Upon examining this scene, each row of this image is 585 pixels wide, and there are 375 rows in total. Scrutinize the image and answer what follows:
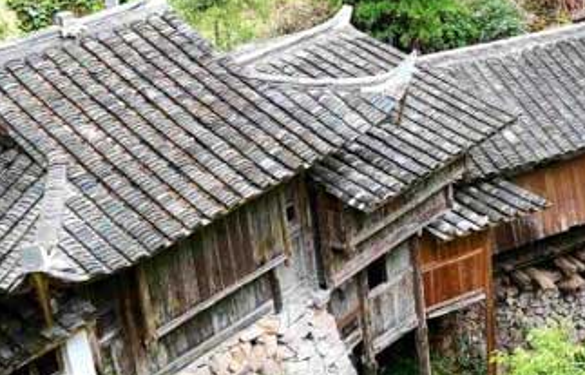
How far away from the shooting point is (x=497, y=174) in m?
17.2

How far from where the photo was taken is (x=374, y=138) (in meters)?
14.9

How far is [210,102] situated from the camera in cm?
1332

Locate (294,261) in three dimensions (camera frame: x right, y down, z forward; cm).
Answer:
(4, 105, 1468)

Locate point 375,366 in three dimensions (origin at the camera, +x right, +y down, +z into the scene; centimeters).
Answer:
(133, 284, 1633)

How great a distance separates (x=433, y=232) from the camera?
52.6ft

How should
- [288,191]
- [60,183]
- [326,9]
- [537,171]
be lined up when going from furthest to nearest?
[326,9] → [537,171] → [288,191] → [60,183]

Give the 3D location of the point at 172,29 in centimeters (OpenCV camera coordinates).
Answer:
(-160, -214, 1409)

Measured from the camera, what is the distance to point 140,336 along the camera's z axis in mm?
12760

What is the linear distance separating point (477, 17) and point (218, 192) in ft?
53.0

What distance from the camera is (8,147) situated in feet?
40.8

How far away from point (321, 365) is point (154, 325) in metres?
2.89

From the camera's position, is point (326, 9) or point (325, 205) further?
point (326, 9)

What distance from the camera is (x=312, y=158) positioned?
1298cm

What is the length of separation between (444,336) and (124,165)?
8.58 metres

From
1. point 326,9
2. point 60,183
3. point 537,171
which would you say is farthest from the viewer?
point 326,9

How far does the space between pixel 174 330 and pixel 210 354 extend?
821 mm

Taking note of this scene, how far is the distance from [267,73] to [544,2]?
16.7 meters

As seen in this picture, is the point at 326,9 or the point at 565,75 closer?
the point at 565,75

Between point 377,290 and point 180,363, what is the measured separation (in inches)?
153

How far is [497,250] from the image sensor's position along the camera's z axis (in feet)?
60.3

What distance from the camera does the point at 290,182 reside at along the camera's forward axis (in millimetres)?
14091

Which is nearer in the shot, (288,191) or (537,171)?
(288,191)
